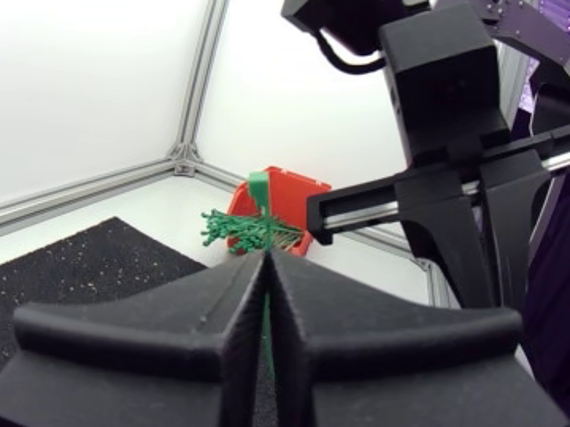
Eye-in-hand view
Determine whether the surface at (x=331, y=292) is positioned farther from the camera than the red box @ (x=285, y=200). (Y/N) N
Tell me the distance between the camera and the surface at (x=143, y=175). 78.4 cm or so.
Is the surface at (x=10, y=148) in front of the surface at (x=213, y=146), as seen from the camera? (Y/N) Y
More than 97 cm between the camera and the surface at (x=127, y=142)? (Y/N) N
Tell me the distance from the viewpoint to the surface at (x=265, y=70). 84.1 cm from the camera.
